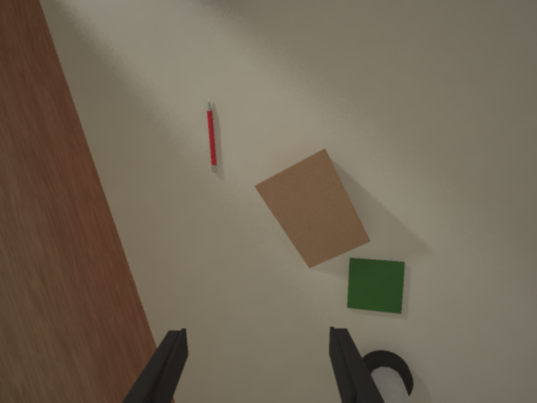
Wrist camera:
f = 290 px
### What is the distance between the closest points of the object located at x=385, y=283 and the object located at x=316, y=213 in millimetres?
11 mm.

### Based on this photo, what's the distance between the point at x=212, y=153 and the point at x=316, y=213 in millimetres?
220 mm.

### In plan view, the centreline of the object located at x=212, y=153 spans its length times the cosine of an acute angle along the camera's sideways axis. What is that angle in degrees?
86 deg.

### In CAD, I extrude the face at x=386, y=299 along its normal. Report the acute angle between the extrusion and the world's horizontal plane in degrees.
90 deg.

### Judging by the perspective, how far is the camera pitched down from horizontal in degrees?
78 deg.

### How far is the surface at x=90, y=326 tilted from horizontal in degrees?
90 deg.

